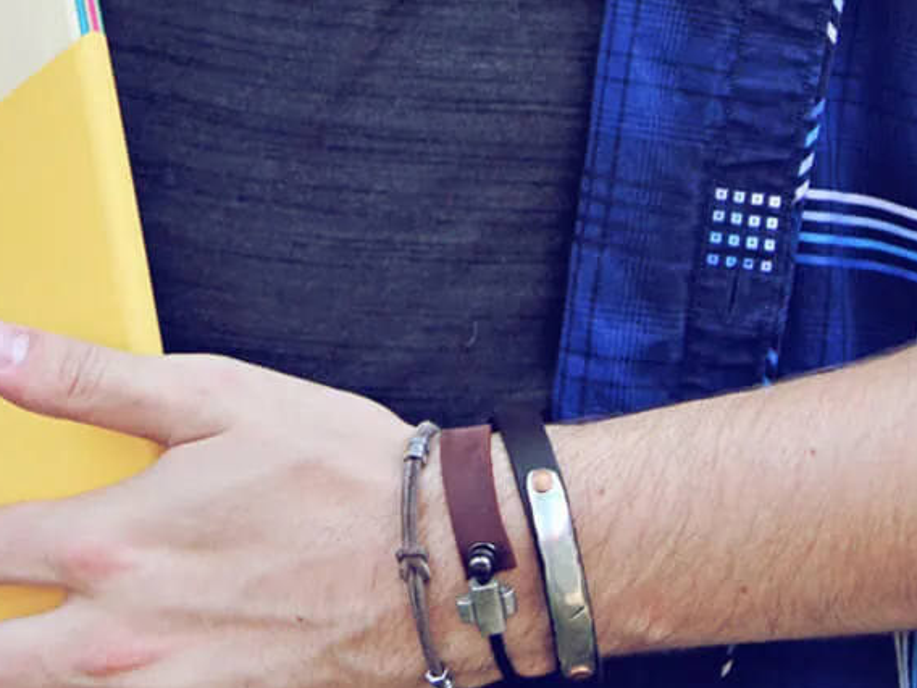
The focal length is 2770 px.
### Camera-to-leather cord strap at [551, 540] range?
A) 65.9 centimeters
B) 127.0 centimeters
A)

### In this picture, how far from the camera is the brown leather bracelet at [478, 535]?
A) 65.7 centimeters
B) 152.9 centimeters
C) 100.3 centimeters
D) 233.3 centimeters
A)

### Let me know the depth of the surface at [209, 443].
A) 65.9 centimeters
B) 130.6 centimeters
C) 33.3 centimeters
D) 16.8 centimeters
A)

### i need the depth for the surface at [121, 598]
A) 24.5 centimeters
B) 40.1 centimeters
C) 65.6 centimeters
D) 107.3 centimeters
C)

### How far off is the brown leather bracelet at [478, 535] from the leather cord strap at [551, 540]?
1.7 centimeters

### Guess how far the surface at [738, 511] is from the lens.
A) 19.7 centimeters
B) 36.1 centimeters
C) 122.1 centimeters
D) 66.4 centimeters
D)

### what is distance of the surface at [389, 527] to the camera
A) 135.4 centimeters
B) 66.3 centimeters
B)

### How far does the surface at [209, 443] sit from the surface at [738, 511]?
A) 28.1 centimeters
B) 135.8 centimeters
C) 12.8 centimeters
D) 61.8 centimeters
C)

